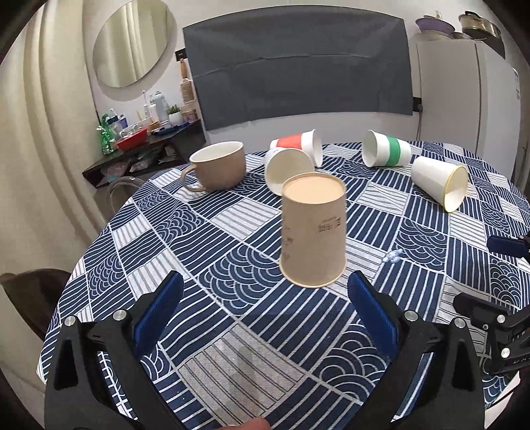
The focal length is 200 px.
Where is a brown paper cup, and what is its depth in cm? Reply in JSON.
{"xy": [313, 232], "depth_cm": 15.0}
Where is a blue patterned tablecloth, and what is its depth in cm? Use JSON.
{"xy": [215, 251], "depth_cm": 23.8}
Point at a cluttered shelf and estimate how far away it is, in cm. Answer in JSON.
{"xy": [142, 139], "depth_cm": 77.0}
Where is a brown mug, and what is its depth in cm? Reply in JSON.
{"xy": [219, 165], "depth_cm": 31.9}
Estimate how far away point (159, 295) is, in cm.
8.1
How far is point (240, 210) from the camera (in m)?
0.300
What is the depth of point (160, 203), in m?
0.367
